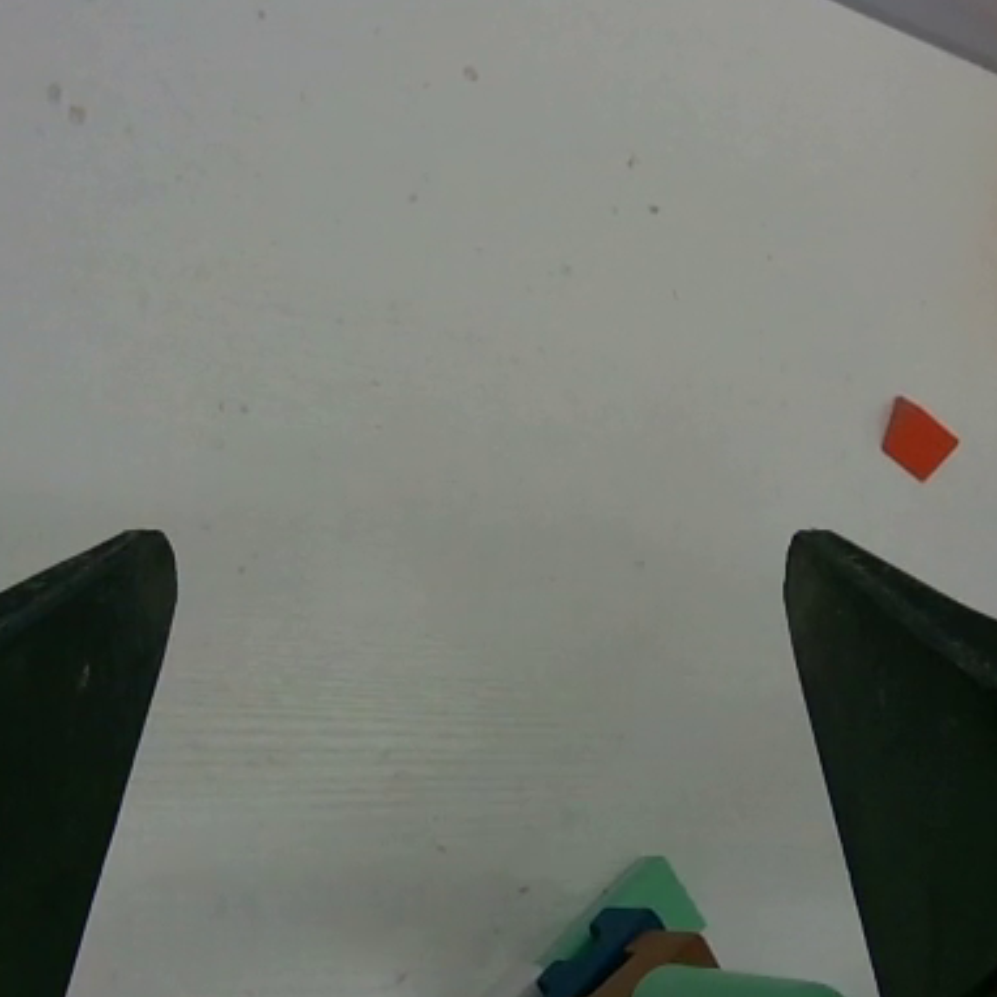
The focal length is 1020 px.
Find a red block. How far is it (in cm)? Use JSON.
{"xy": [917, 439], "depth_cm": 51.6}
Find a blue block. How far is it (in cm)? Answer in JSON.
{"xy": [570, 980], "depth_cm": 31.5}
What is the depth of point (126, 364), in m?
0.35
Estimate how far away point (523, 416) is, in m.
0.42
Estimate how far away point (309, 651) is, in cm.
34.2
